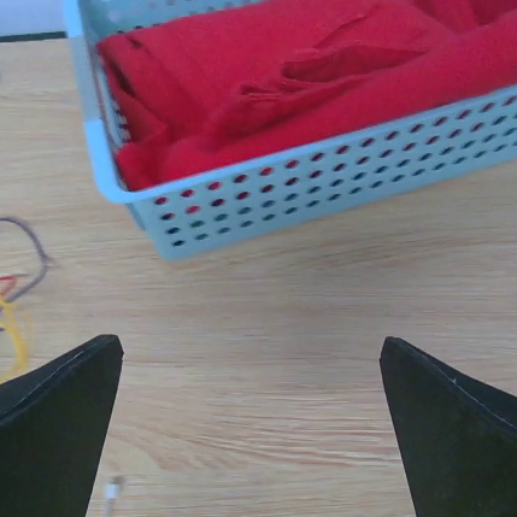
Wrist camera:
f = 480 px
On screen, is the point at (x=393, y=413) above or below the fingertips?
In the image, the point at (x=393, y=413) is below the fingertips.
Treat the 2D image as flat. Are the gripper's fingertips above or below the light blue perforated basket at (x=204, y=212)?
The gripper's fingertips appear below the light blue perforated basket at (x=204, y=212) in the 2D image.
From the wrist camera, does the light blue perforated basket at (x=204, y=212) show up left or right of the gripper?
To line up with the light blue perforated basket, the gripper must shift left.
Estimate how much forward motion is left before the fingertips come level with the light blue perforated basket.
The fingertips would draw level with the light blue perforated basket after a forward move of 0.128 m.
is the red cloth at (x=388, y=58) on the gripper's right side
yes
